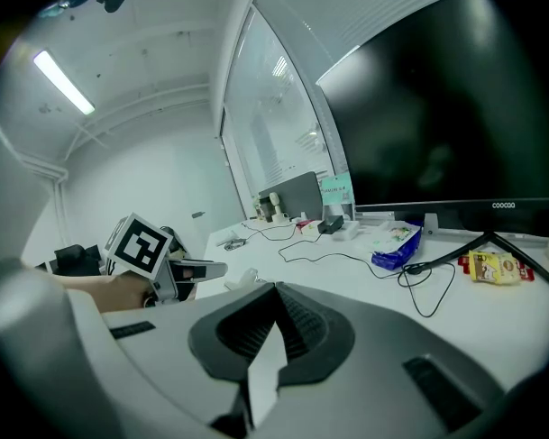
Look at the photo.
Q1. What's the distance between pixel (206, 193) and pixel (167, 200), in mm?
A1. 742 millimeters

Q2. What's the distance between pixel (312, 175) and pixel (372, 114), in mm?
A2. 394 millimeters

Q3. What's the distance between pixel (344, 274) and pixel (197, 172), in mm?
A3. 2676 millimeters

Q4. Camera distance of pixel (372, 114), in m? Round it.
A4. 0.20 meters

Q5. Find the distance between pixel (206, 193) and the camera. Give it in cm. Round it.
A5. 229 centimeters

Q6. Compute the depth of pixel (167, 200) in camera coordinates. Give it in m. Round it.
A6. 2.05 meters

